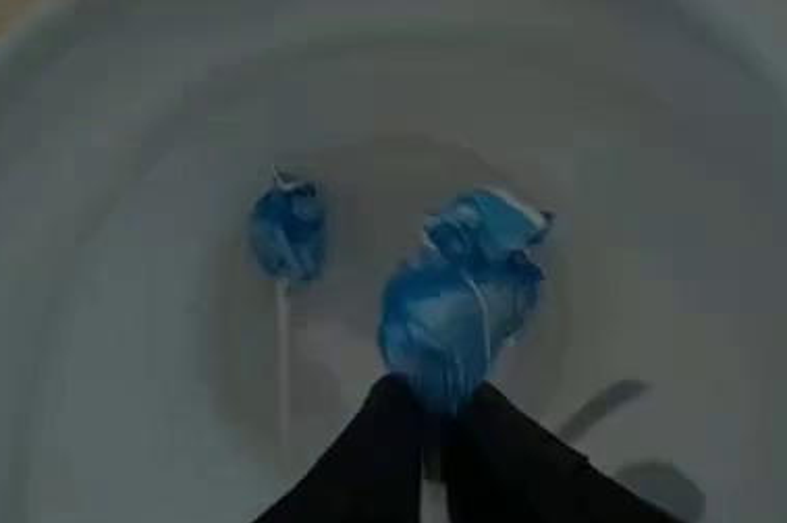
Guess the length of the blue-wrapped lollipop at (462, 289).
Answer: 3.3 cm
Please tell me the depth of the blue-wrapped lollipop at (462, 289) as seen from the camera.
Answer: 9.6 cm
